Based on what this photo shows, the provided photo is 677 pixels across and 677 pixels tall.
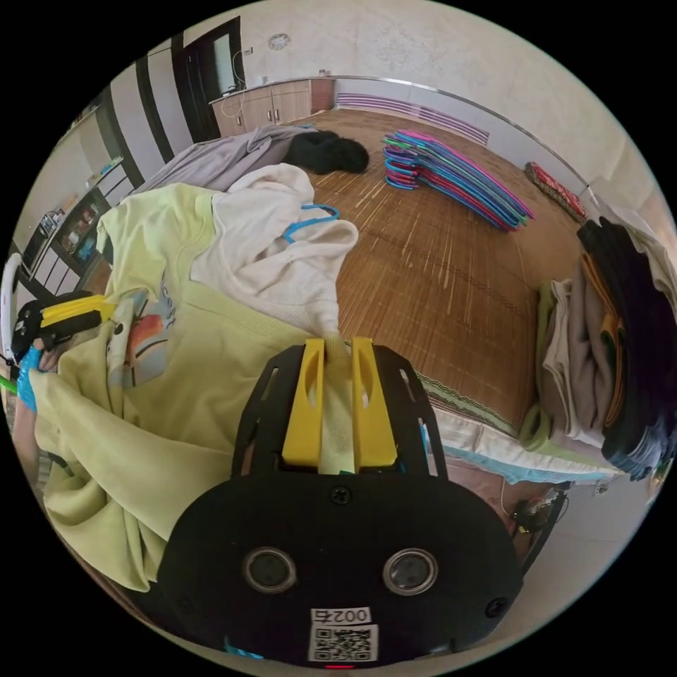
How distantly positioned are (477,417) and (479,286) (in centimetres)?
24.4

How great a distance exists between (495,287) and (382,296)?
0.869 feet

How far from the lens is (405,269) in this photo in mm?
315

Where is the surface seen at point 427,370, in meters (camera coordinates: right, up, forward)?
(0.121, -0.040, 0.256)

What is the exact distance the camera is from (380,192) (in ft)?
1.360

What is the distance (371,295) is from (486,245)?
0.374 meters

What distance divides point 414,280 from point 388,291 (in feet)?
0.188

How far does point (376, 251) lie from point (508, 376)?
319mm

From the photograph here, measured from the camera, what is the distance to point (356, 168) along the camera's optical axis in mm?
439

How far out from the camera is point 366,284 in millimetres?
297

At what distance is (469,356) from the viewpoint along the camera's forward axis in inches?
10.55

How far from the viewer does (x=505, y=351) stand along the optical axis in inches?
10.91

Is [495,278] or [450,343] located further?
[495,278]

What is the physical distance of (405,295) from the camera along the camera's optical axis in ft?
0.966

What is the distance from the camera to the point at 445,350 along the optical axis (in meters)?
0.268

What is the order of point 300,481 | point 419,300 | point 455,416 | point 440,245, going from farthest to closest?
point 440,245 > point 419,300 > point 455,416 > point 300,481

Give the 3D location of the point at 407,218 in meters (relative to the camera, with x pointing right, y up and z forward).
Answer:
(0.150, 0.272, 0.375)

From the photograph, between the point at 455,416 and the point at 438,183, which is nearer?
the point at 455,416

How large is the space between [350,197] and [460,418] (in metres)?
0.501

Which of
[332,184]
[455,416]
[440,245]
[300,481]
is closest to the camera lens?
[300,481]

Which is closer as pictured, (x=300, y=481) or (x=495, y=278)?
(x=300, y=481)

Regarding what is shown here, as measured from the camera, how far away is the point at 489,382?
0.256 m

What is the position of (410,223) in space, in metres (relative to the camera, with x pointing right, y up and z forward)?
(0.150, 0.254, 0.368)
